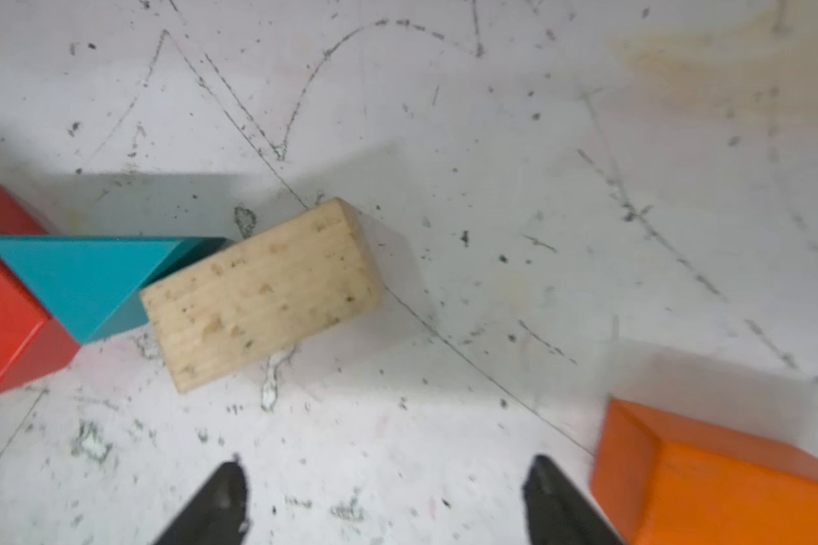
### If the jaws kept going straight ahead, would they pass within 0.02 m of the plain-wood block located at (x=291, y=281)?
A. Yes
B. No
B.

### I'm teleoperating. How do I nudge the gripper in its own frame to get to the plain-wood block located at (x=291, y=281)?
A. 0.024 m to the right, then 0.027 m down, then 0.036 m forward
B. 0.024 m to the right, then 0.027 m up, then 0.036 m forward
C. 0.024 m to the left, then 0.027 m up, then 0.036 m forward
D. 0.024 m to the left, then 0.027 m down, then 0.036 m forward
C.

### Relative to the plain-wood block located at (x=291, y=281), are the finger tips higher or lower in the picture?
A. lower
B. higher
A.

